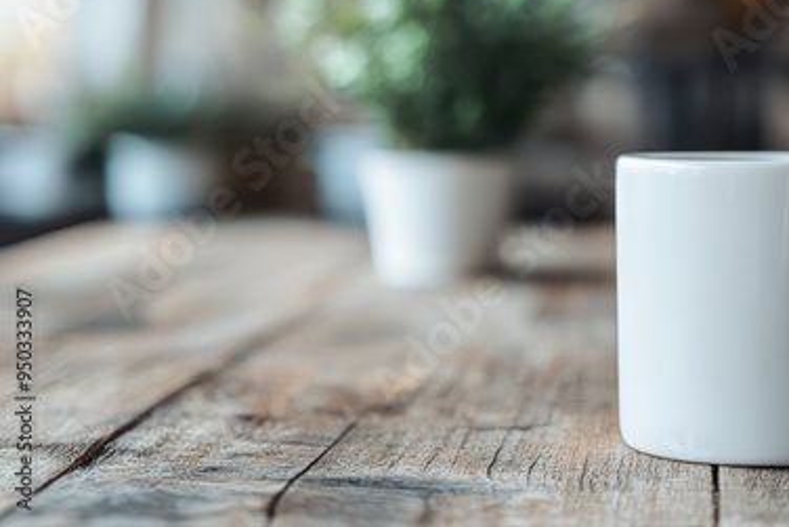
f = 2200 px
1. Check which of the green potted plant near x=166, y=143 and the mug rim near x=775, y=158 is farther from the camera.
The green potted plant
